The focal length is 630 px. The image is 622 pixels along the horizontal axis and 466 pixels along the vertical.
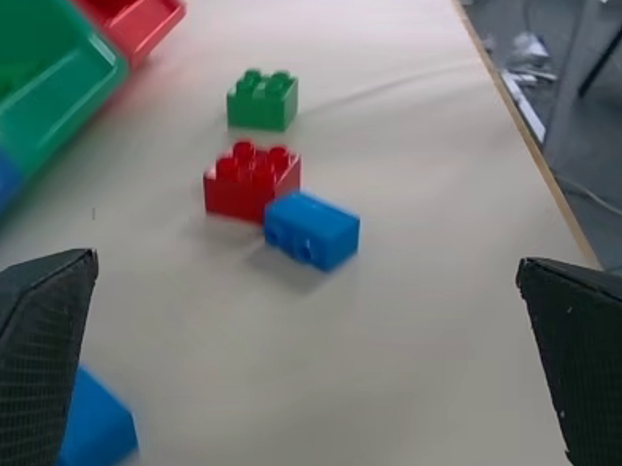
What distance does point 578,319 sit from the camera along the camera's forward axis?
0.087 m

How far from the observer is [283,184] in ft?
0.858

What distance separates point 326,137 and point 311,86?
7.0cm

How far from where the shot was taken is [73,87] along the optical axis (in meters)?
0.291

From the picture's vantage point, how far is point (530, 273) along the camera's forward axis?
10.2cm

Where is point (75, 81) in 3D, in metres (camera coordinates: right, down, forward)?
(-0.114, -0.073, 0.294)

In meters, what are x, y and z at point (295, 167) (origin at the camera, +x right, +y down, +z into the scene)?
(-0.007, -0.028, 0.270)

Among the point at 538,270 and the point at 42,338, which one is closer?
the point at 42,338

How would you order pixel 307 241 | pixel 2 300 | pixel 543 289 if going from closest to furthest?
pixel 2 300, pixel 543 289, pixel 307 241

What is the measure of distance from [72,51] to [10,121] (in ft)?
0.276

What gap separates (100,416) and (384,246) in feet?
0.430

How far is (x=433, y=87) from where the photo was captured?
38.7 cm

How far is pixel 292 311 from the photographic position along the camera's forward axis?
0.217m

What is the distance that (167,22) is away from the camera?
0.398 metres

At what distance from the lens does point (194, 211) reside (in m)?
0.269

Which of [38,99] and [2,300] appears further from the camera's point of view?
[38,99]

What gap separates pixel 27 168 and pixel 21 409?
193mm

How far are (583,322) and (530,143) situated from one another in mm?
257

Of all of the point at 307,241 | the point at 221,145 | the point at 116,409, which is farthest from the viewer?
the point at 221,145

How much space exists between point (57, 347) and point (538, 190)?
0.813ft

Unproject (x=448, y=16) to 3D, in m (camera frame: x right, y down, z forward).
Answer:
(0.110, -0.175, 0.511)

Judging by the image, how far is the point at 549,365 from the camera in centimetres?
9.7

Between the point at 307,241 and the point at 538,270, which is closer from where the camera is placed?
the point at 538,270
